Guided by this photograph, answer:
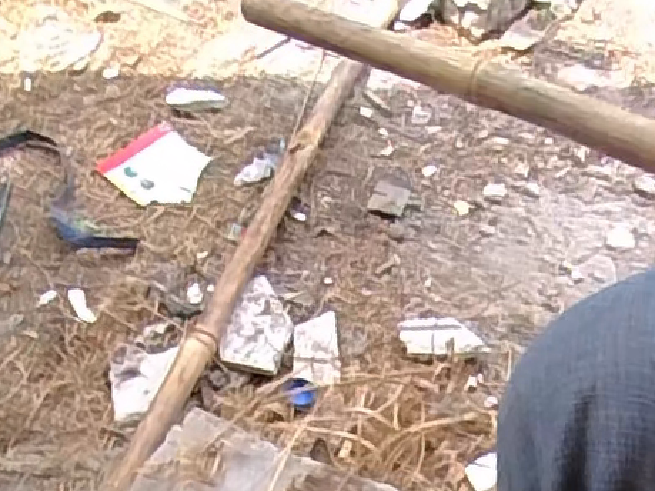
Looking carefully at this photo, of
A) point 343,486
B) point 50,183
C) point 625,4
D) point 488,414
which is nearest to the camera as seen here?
point 343,486

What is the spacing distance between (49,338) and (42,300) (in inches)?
1.92

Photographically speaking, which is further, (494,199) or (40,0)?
(40,0)

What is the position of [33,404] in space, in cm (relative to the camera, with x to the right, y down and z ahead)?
(-29.7, 16.1, 84.6)

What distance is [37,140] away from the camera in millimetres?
1093

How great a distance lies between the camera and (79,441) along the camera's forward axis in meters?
0.82

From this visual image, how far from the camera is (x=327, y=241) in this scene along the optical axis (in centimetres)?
93.9

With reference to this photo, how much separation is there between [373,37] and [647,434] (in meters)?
0.59

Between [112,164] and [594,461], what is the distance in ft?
2.77

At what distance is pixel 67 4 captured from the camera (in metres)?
1.30

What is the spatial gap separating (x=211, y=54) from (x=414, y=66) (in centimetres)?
47.2

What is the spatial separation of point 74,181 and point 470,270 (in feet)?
1.63

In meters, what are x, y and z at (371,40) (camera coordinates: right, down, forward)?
(0.043, -0.201, 0.815)

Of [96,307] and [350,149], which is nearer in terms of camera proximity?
[96,307]

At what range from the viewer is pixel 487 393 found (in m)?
0.78

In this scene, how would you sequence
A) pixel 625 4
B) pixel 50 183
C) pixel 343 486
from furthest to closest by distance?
pixel 625 4, pixel 50 183, pixel 343 486

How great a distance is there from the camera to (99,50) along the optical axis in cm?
121.0

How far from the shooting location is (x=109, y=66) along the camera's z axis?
3.893ft

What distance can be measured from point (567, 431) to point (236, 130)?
805 mm

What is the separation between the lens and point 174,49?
1.20 m

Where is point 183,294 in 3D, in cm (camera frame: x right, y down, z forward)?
(-15.7, 5.4, 90.9)

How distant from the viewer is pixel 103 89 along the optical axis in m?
1.15

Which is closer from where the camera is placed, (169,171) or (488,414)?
(488,414)
